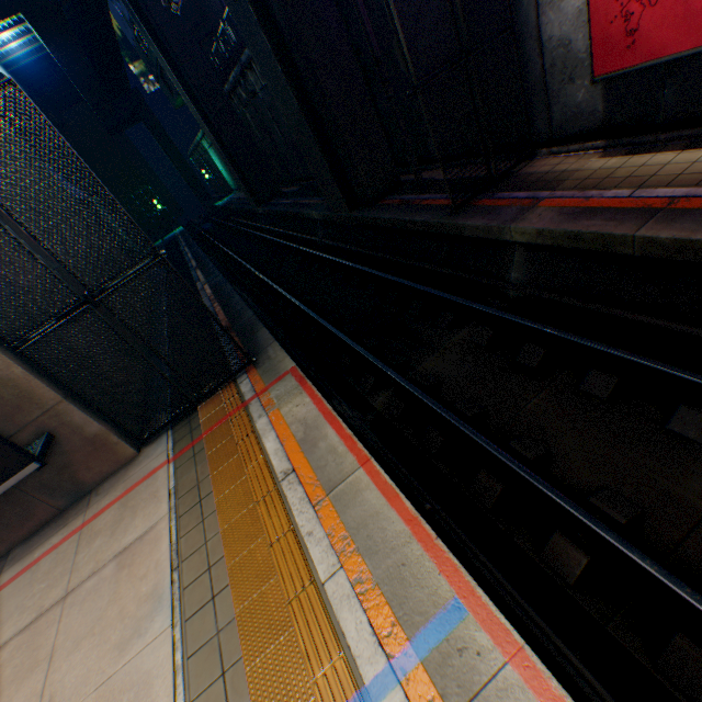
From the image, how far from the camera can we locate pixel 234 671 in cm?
292

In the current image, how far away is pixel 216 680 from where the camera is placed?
9.63ft

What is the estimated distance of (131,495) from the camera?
5.43 m

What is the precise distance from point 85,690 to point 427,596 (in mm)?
3508

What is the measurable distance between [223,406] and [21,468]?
2.70m

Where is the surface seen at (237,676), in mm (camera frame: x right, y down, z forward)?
(-934, 2675, 2887)

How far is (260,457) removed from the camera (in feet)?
15.5

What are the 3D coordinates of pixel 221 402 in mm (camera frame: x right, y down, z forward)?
(-2346, 921, 6336)

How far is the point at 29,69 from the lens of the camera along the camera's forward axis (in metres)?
28.1

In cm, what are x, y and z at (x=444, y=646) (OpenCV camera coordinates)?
(65, 205, 244)

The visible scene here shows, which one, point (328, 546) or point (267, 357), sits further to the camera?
point (267, 357)

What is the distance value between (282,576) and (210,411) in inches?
143

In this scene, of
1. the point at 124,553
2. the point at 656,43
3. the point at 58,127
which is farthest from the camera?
the point at 58,127

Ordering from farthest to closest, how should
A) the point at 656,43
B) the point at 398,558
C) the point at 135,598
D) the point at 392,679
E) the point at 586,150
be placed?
1. the point at 586,150
2. the point at 656,43
3. the point at 135,598
4. the point at 398,558
5. the point at 392,679

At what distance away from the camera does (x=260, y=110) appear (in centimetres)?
1952

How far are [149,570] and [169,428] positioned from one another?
2.83 metres

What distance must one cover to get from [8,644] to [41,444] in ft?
7.93

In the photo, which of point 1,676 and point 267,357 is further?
point 267,357

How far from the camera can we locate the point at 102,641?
3.71 m

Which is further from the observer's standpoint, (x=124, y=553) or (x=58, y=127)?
(x=58, y=127)

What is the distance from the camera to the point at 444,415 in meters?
4.97

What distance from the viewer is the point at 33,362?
5184 mm

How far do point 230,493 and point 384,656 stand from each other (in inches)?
105
